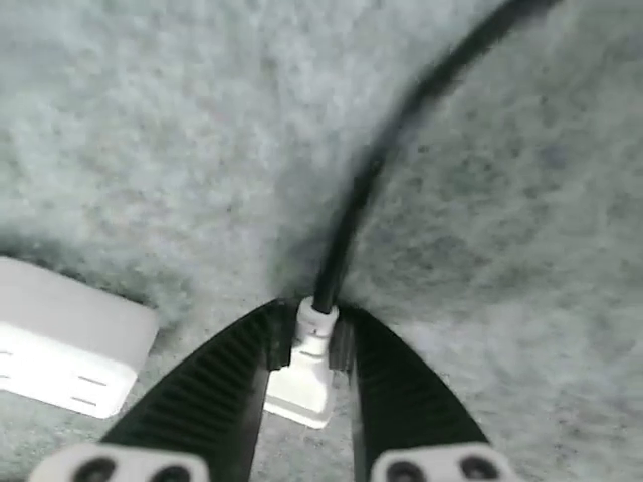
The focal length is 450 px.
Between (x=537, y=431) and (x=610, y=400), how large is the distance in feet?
0.082

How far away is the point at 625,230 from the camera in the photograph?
3.46 inches

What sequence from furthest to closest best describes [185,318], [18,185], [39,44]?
[185,318] → [18,185] → [39,44]

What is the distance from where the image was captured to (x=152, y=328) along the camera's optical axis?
0.118 m

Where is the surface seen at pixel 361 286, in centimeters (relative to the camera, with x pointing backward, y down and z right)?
(-10.6, 1.1, 0.7)

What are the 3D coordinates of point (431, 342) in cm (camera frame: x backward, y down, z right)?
(-11.7, 2.6, 2.6)

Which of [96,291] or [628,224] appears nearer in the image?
[628,224]

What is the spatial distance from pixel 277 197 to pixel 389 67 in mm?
34

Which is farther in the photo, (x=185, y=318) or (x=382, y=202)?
(x=185, y=318)

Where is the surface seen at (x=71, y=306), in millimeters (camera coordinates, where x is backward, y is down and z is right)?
(-107, 15, -61)

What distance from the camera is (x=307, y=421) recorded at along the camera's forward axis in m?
0.135

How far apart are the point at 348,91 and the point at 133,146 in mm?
43

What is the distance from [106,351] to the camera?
0.350 feet

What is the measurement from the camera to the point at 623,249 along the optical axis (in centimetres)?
9.1

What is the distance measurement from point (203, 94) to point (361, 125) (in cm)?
2.8

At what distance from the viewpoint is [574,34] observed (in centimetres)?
6.6

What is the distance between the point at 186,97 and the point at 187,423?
0.059 meters

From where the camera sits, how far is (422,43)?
6.9 centimetres

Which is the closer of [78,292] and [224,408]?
[224,408]

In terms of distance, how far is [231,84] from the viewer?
0.077m

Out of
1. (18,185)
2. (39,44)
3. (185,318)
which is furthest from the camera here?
(185,318)

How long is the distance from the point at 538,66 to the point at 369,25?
2.7 cm

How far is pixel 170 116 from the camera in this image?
82 millimetres
